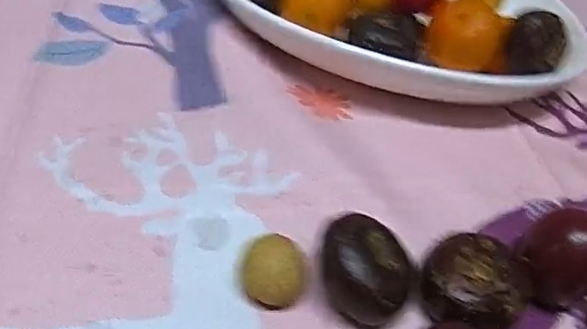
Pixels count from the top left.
To fit around one of the loose fruits, the fingers should spread 36 millimeters.
